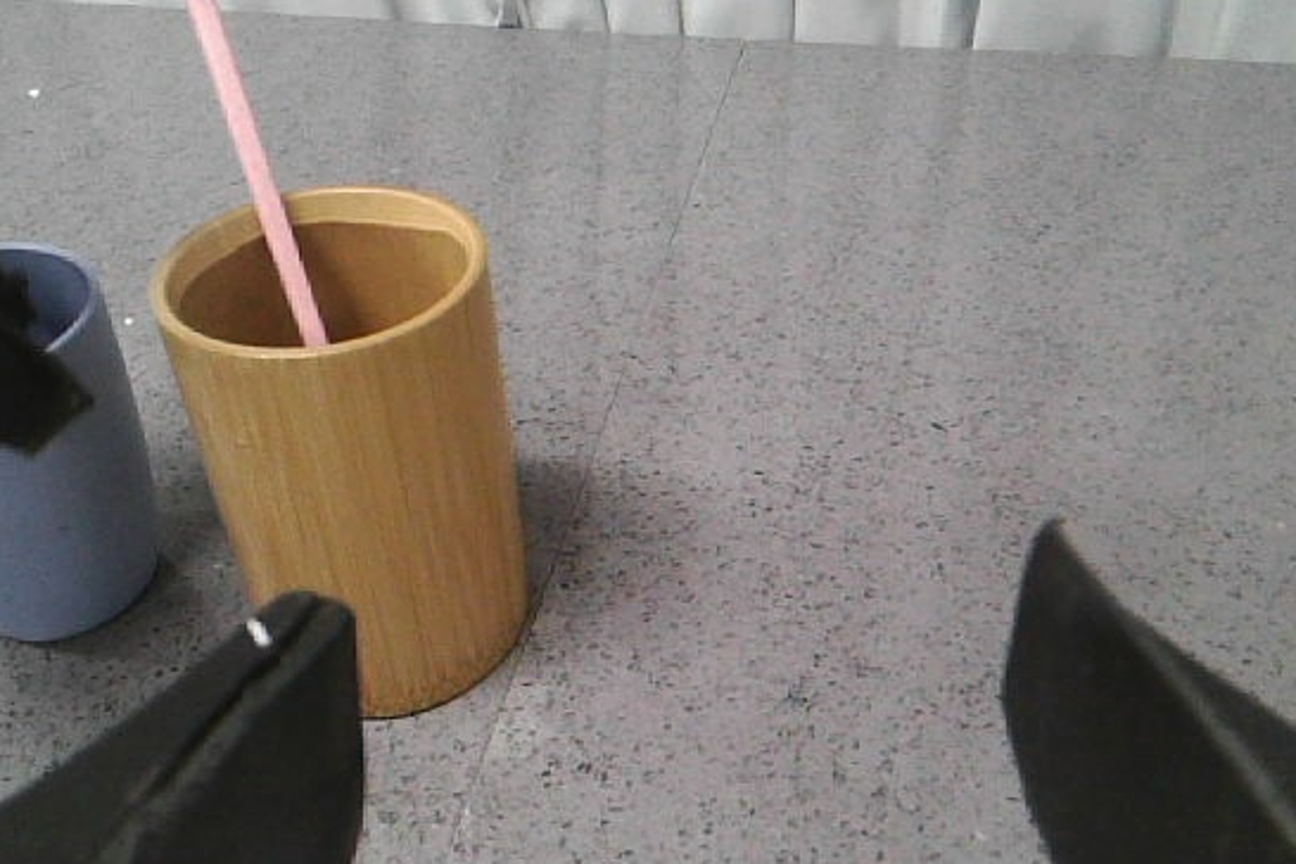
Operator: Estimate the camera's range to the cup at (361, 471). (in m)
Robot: It's about 0.286 metres away.
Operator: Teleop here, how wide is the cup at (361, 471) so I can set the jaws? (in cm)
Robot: roughly 7.5 centimetres
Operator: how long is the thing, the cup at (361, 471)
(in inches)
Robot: 5.9 inches end to end.
